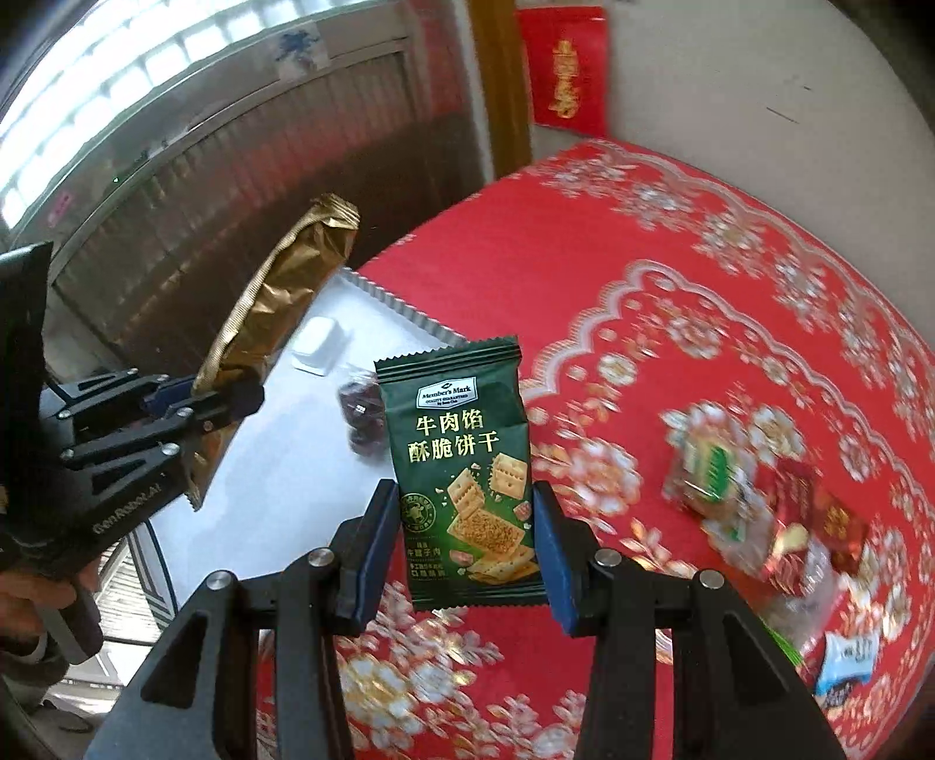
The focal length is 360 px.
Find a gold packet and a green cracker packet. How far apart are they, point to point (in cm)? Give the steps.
Gold packet: pixel (275, 304), depth ~ 14.6 cm
Green cracker packet: pixel (462, 456), depth ~ 11.6 cm
Difference in the image plane ~ 10.6 cm
Depth difference = 14.6 - 11.6 = 3.0 cm
Distance = sqrt(difference in the image plane**2 + depth difference**2) = sqrt(10.6**2 + 3.0**2) = 11.0 cm
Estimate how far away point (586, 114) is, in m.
0.455
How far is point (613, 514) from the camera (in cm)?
19.6
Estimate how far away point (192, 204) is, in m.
0.318
